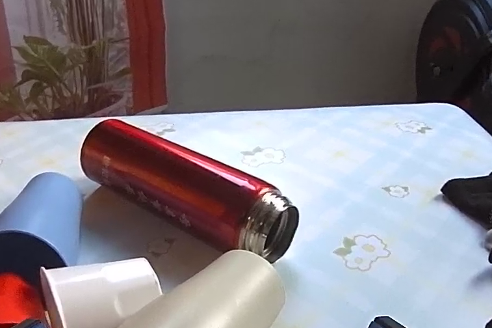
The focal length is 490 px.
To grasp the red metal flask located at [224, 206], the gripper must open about 5.4 cm.
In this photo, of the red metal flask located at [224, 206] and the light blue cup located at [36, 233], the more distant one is the red metal flask.
